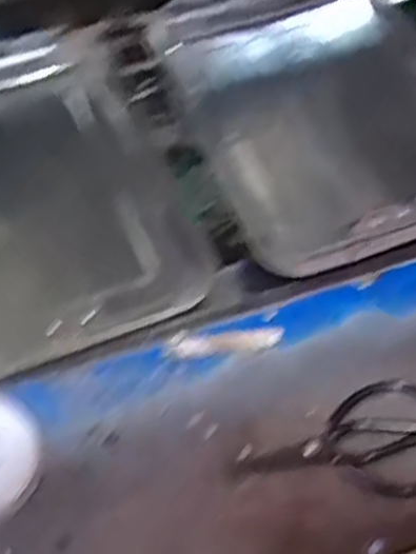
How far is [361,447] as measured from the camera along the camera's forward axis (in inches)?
24.80

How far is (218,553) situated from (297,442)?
0.116m

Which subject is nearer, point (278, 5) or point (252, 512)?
point (252, 512)

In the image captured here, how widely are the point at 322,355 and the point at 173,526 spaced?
200mm

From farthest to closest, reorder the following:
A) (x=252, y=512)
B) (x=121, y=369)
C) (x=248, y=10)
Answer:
(x=248, y=10) → (x=121, y=369) → (x=252, y=512)

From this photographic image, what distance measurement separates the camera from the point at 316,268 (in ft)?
2.262

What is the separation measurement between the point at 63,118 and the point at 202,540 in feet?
1.606

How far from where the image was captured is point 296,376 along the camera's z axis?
26.11 inches

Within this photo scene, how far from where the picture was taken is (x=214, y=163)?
0.754 metres

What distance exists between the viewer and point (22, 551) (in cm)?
58.2

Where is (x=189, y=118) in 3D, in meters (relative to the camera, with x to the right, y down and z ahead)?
(-0.020, -0.177, 0.917)

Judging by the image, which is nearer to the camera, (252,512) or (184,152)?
(252,512)

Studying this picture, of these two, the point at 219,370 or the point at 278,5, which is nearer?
the point at 219,370

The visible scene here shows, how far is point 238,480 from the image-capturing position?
2.017 feet

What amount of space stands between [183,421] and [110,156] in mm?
362

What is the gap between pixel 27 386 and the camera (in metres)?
0.636

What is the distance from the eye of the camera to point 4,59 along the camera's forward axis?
2.733 ft

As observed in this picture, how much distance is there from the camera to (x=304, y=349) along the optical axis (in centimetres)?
67.5

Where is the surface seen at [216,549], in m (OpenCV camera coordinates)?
(0.006, 0.217, 0.583)

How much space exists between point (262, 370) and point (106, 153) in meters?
0.345

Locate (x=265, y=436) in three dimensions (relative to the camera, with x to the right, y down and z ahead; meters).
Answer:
(0.049, 0.136, 0.635)

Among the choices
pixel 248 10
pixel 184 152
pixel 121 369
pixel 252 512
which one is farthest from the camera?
pixel 248 10

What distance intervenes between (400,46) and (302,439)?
0.479m
